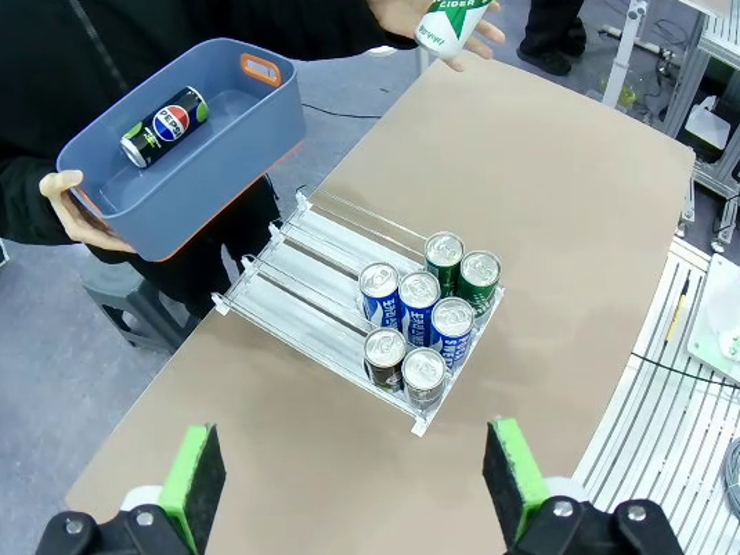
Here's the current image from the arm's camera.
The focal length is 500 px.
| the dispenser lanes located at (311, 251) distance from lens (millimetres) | 808 |
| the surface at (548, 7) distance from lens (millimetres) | 1919 |
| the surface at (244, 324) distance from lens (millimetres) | 761 |
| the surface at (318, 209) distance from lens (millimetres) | 852 |
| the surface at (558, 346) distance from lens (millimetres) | 698 |
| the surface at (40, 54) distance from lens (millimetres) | 498 |
